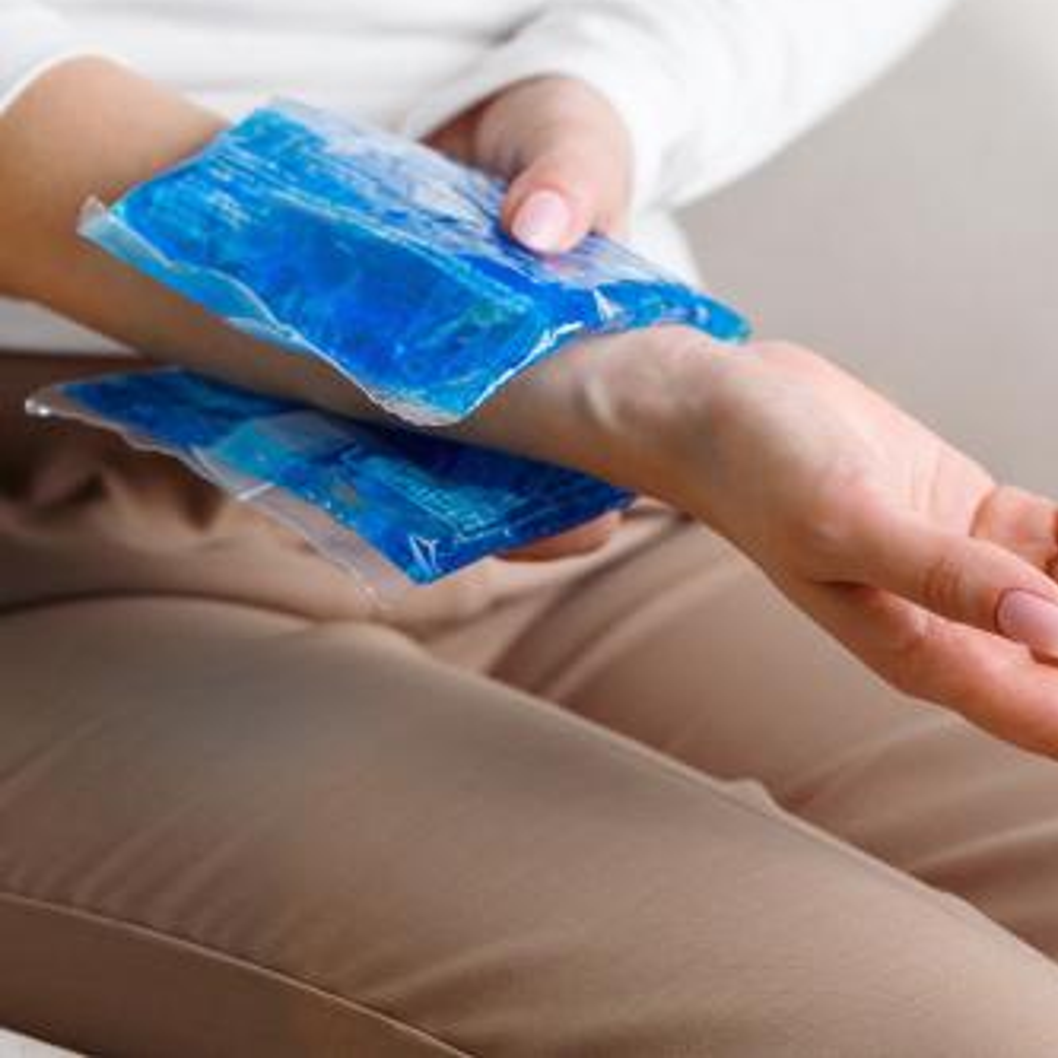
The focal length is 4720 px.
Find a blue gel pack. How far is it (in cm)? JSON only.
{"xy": [379, 262], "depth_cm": 113.2}
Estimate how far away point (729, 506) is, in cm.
110.7
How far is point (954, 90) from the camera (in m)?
1.489
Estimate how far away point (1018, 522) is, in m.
1.137
